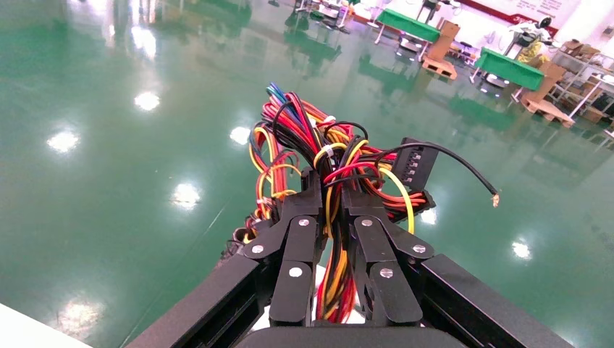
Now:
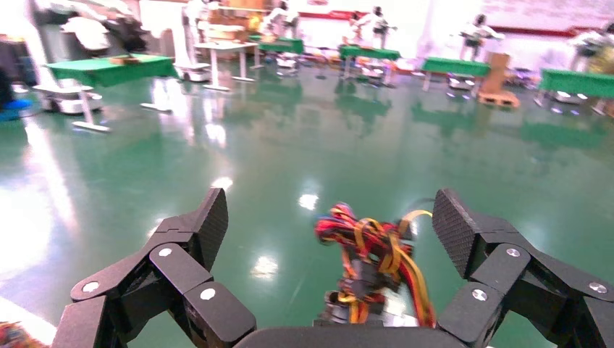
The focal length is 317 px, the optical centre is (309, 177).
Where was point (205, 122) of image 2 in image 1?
[130, 23]
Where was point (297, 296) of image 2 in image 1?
[213, 228]
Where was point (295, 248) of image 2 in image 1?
[218, 180]
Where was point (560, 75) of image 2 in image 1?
[495, 57]
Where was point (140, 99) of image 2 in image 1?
out of view
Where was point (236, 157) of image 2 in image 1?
[165, 73]
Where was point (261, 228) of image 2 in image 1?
[183, 154]
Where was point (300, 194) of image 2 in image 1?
[232, 125]
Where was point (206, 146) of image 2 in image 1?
[130, 52]
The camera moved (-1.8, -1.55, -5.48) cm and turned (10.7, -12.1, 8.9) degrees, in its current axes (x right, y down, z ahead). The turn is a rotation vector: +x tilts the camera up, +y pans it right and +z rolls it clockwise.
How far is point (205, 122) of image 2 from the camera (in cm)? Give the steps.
Match in image 1: (130, 23)
Lens distortion: small
With the camera's turn undone = (130, 23) rotated by (-10.7, 12.1, -8.9) degrees = (204, 121)
Parallax in x = 204 - 205 = -1 px, too small to triangulate
Depth by eye ≈ 355.0 cm
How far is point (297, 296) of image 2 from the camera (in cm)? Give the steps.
Match in image 1: (213, 228)
Lens distortion: small
With the camera's turn undone = (213, 228) rotated by (-10.7, 12.1, -8.9) degrees = (293, 298)
Parallax in x = 293 - 297 = -4 px, too small to triangulate
Depth by eye ≈ 153.3 cm
